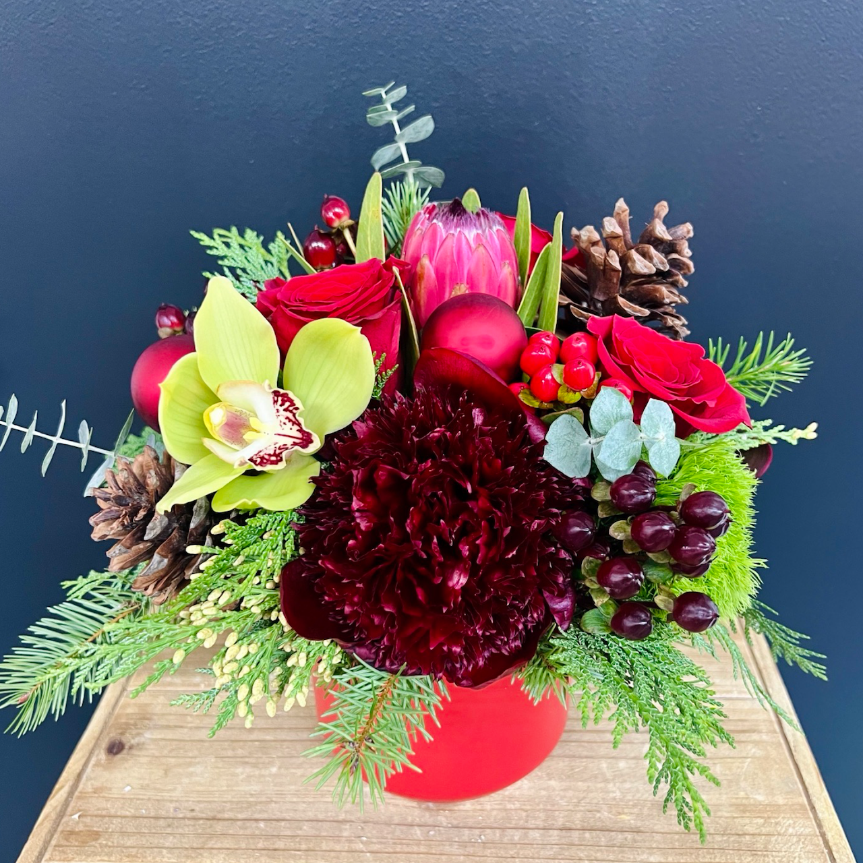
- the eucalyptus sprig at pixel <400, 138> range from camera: 50.1 cm
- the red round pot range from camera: 46.9 cm
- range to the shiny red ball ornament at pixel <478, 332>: 38.5 cm
